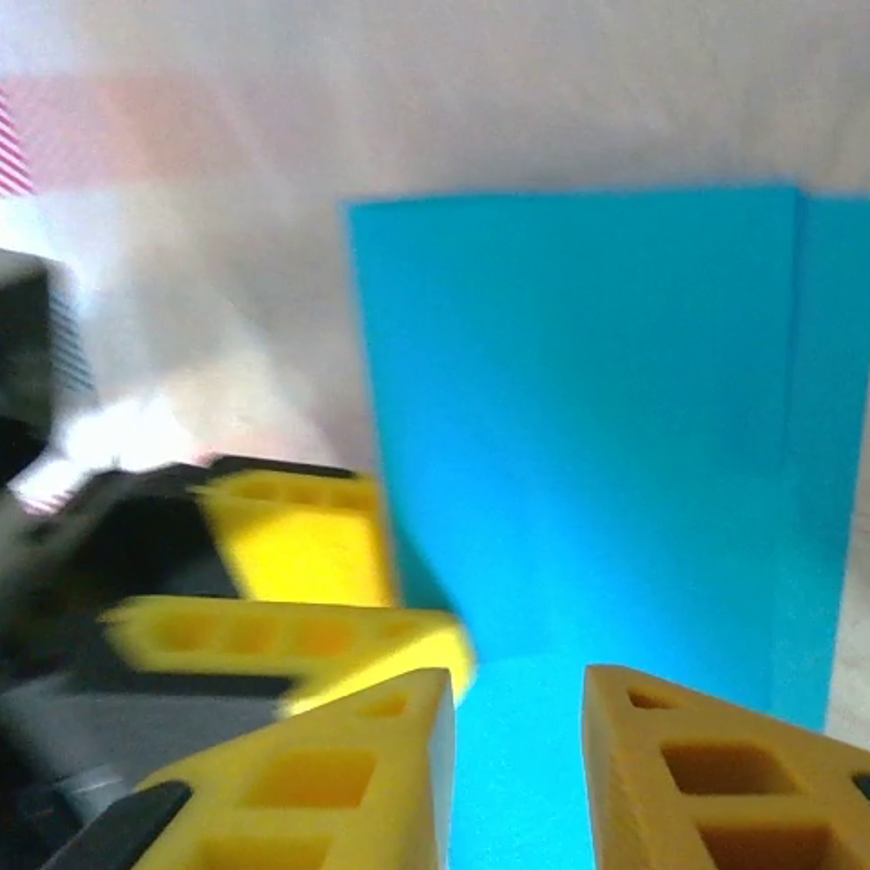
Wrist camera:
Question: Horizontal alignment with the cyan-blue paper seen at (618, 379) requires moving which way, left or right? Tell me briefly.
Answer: Should be right.

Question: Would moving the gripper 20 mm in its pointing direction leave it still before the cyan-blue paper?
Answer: Yes.

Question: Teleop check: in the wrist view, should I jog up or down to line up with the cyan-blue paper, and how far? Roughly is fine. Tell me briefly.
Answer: Jog 31 mm up.

